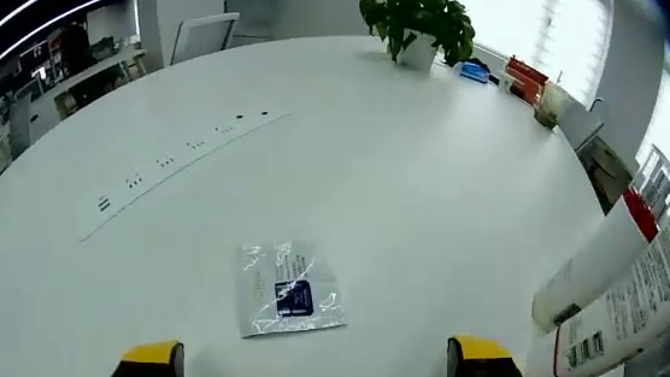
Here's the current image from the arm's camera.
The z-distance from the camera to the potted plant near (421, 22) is 47 centimetres.
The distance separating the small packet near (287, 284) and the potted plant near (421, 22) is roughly 72 centimetres.
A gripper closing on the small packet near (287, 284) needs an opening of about 6 centimetres.
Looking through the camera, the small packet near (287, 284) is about 16 centimetres away.
